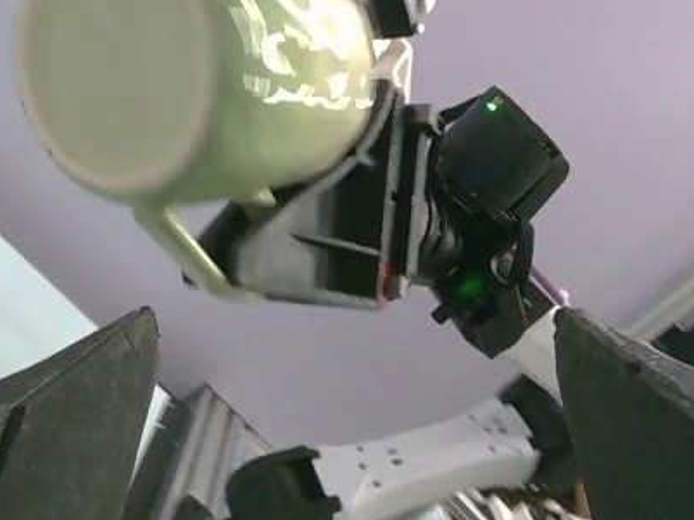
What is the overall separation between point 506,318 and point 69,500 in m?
0.333

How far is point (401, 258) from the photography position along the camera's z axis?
29.9 centimetres

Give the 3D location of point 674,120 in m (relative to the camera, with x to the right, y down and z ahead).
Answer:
(0.395, -0.169, 0.797)

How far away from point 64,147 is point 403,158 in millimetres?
150

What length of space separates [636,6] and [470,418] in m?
0.512

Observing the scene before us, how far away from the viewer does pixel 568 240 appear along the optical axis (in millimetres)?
834

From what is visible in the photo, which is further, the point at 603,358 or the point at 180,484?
the point at 180,484

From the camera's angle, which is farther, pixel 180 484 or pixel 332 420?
pixel 332 420

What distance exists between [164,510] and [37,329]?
211 mm

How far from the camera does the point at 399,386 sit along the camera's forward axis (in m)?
0.880

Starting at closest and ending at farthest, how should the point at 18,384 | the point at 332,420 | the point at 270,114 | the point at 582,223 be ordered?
1. the point at 18,384
2. the point at 270,114
3. the point at 582,223
4. the point at 332,420

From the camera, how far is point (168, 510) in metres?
0.623

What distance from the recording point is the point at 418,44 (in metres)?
0.754

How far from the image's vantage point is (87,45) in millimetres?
187

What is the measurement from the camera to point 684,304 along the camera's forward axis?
0.849 m

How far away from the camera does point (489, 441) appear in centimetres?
57.2

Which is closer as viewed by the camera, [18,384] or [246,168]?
[18,384]

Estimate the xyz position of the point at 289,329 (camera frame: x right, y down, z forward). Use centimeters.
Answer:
(-7.2, 8.6, 84.6)

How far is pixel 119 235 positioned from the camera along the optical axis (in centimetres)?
79.6

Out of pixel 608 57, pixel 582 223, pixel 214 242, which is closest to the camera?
pixel 214 242

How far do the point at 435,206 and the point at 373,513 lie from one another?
0.290m

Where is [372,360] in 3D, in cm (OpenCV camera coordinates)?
(3.2, 12.8, 86.7)

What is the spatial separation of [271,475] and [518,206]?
0.294 m
